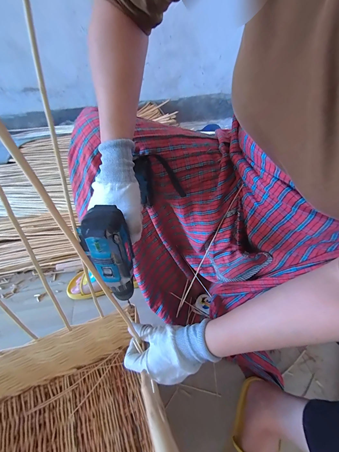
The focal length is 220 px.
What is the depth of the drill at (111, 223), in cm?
35.3
